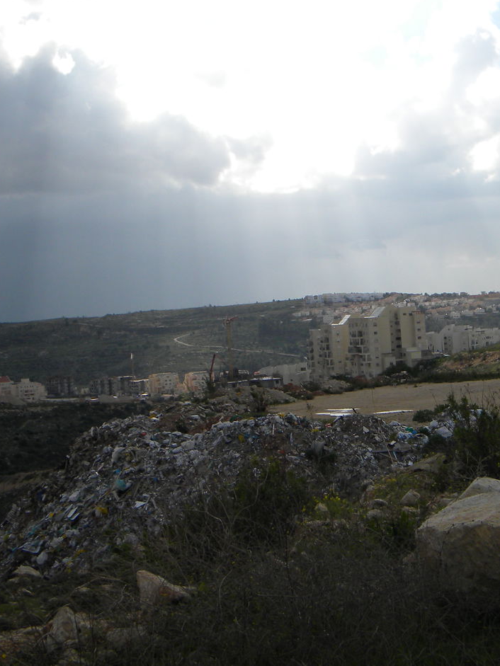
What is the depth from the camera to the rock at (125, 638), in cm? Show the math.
Opposite edges: (107, 643), (143, 626)
Physical size across the view ~ 21.6 cm
Apparent size = sqrt((143 - 107)**2 + (643 - 626)**2) = 40 px
Focal length ~ 1170 px
Distance = focal length * physical size / apparent size = 1170 * 21.6 / 40 = 631.8 cm
